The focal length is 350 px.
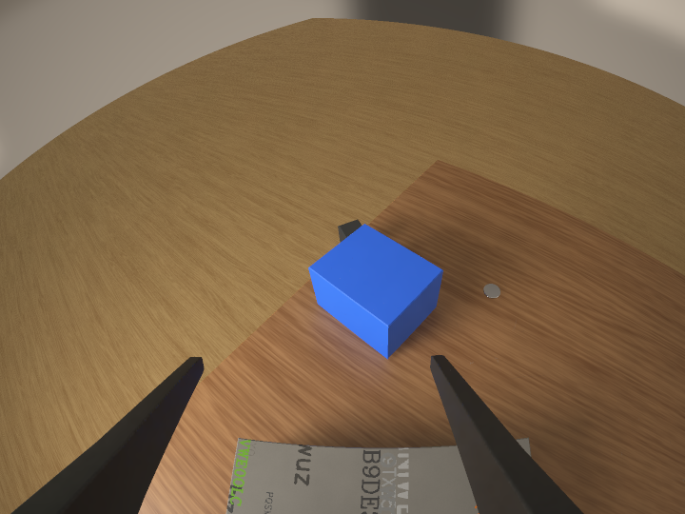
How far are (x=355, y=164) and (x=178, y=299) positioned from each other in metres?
1.020

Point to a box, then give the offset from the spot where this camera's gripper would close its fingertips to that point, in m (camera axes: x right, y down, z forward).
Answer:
(376, 287), offset (0.037, -0.013, 0.166)

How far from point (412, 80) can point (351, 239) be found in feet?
8.353

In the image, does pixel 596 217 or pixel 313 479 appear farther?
pixel 596 217

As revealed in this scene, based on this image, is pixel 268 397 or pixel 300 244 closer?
pixel 268 397

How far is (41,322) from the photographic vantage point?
3.882 feet

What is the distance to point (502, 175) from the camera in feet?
5.036

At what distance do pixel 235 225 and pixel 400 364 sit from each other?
4.231 feet

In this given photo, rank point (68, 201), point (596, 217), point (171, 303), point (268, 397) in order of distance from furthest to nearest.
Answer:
point (68, 201) > point (596, 217) > point (171, 303) > point (268, 397)

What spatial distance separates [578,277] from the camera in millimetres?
335

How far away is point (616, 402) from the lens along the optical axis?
0.237 meters

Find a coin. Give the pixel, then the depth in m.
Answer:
(491, 290), 0.336 m

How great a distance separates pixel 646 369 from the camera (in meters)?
0.249

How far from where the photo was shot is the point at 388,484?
188mm

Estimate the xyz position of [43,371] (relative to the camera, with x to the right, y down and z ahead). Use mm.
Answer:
(-1202, 460, 1013)

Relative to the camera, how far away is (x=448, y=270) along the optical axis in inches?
14.24

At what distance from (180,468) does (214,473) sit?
33 mm

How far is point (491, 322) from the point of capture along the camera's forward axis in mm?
315

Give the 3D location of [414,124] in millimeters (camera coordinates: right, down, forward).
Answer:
(416, -768, 1926)
